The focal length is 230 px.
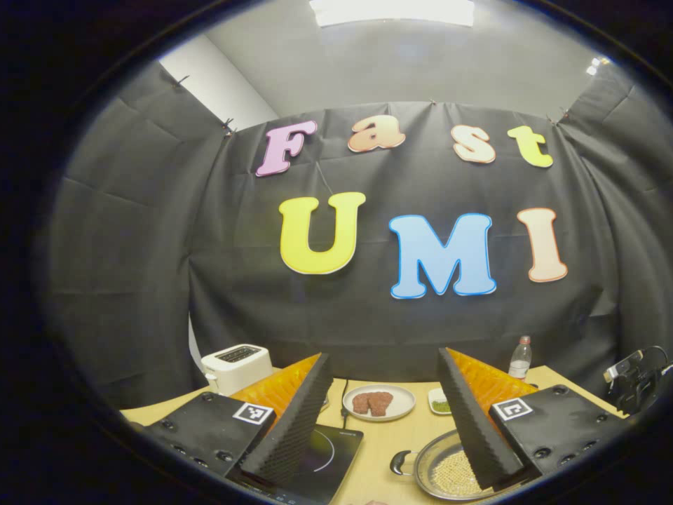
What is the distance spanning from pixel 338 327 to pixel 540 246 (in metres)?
0.827

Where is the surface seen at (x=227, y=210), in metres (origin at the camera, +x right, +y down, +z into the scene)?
(-0.541, -0.230, 0.987)

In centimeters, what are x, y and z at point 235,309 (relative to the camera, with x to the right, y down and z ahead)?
(-44.8, 27.2, 87.4)

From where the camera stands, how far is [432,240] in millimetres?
708

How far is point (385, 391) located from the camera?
1.904ft

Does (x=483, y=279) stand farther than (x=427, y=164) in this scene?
No

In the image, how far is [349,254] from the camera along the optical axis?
778mm

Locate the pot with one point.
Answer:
[444,470]

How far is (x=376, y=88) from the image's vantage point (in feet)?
6.089

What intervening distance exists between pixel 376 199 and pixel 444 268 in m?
0.375

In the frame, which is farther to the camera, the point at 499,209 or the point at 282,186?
the point at 282,186

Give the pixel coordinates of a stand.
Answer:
(637,383)

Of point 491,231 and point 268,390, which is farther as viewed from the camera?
point 491,231

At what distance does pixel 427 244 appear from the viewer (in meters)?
0.711

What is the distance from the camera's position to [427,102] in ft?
2.845

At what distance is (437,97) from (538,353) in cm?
284.7

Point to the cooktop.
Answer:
(325, 456)

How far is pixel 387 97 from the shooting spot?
78.27 inches

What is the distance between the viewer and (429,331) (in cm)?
66.2

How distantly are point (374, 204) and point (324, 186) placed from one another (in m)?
0.232
